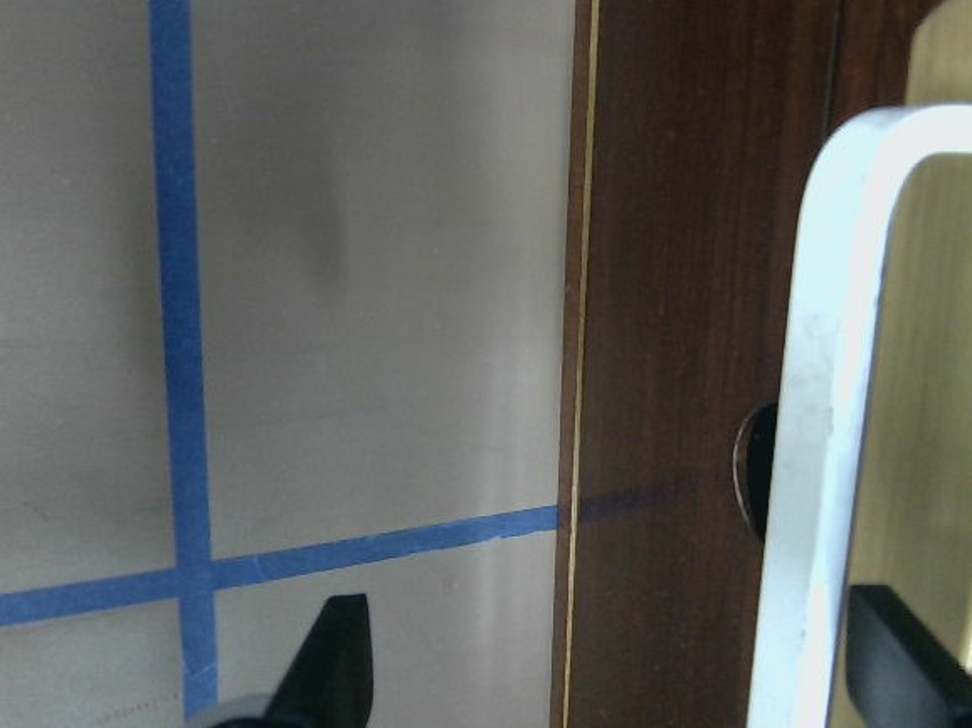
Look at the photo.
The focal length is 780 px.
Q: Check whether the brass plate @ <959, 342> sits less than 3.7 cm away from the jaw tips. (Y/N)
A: N
